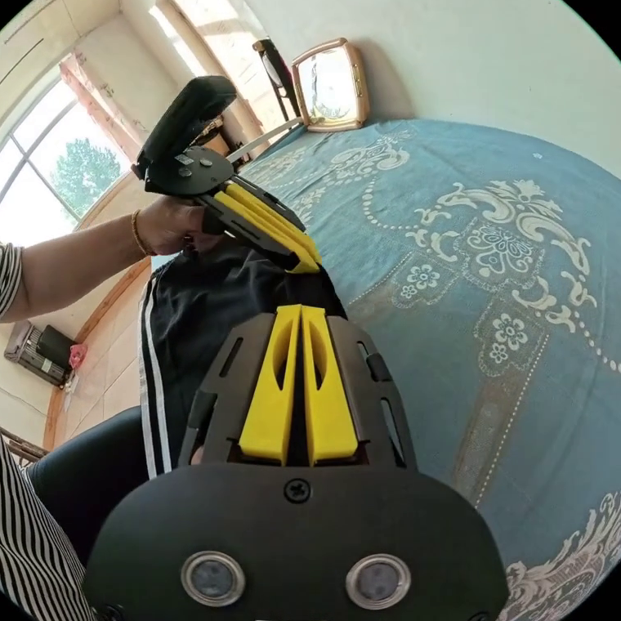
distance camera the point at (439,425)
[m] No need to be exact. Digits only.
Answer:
0.20
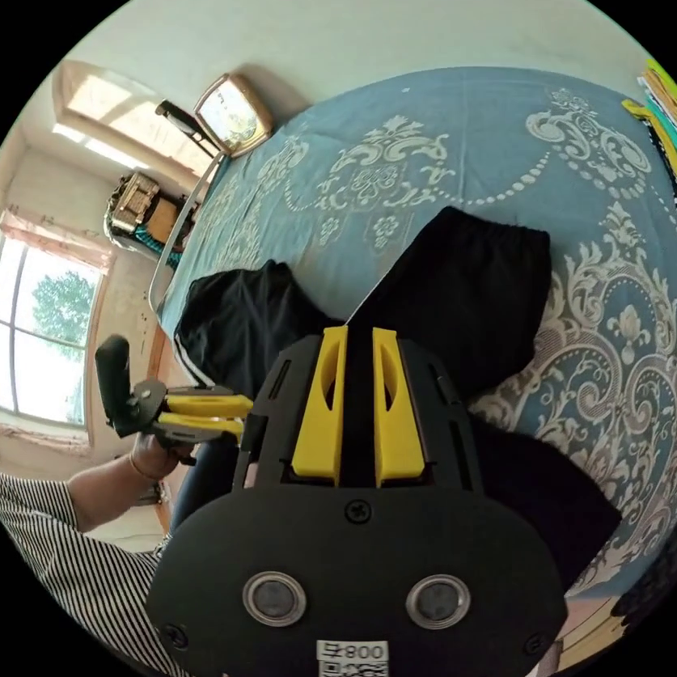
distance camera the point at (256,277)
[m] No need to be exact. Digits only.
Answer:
0.55
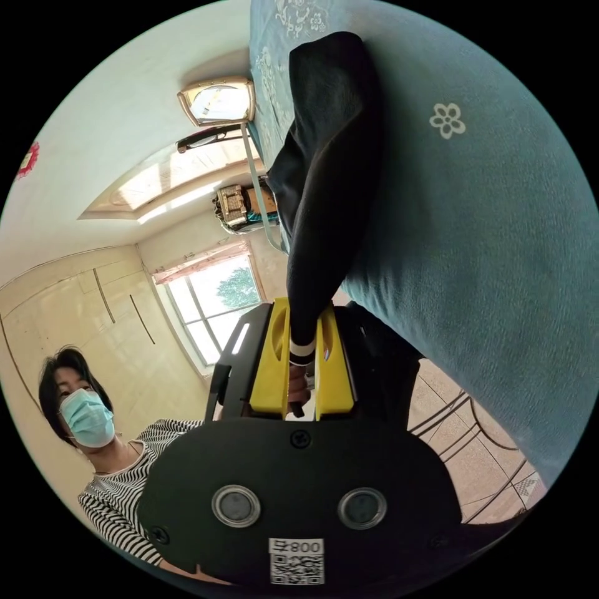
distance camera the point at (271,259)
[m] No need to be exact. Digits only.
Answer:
4.09
